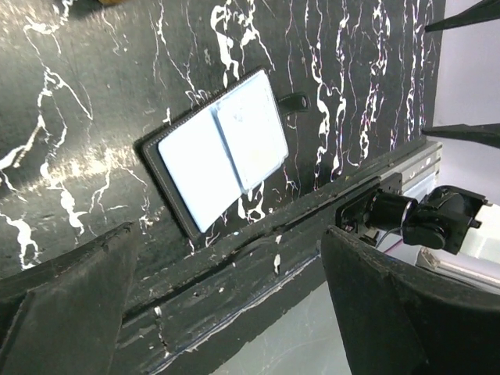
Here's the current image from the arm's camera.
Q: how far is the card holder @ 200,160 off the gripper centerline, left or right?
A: 0.027 m left
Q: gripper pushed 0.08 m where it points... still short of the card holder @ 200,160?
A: yes
